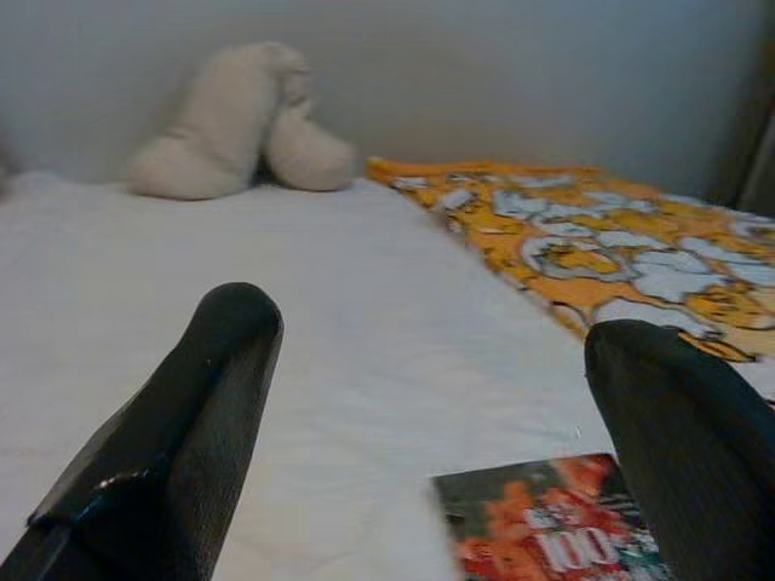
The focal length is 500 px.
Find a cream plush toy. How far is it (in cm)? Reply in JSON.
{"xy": [244, 120], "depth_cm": 98.9}
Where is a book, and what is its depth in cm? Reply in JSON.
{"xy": [558, 519], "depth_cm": 32.0}
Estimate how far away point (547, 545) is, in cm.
30.4
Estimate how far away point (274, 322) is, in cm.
9.6
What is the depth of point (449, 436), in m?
0.411
